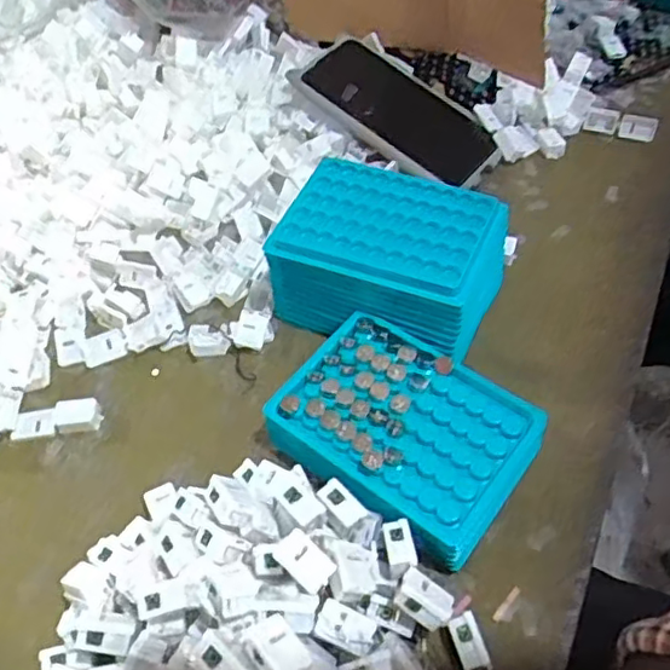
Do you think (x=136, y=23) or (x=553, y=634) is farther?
(x=136, y=23)

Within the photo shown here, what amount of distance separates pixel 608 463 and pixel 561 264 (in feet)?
0.51

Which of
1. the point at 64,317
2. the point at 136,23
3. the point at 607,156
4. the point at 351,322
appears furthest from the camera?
the point at 136,23

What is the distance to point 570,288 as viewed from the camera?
489 mm

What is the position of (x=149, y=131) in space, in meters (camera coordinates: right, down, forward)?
(-0.144, -0.158, 0.548)

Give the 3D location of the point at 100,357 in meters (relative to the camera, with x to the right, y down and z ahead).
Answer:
(-0.156, 0.015, 0.468)

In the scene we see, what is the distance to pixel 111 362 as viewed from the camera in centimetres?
46.7

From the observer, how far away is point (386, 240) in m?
0.43

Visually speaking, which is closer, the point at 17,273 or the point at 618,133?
the point at 17,273

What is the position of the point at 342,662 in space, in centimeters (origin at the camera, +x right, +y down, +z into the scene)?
(0.4, 14.6, 31.4)

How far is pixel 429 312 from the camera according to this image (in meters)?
0.41

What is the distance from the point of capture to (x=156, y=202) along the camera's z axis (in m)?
0.53

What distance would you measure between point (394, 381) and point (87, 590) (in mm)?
196

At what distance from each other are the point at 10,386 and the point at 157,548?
6.52 inches

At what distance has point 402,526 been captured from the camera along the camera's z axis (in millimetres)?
358

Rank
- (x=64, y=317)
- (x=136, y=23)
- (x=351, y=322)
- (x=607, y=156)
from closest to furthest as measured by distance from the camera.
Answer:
1. (x=351, y=322)
2. (x=64, y=317)
3. (x=607, y=156)
4. (x=136, y=23)

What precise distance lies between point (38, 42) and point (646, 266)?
0.54 m

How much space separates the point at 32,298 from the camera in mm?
496

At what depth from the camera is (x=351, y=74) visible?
593mm

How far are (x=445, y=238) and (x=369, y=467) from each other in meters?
0.14

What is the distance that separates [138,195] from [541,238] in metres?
0.30

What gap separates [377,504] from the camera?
1.226ft
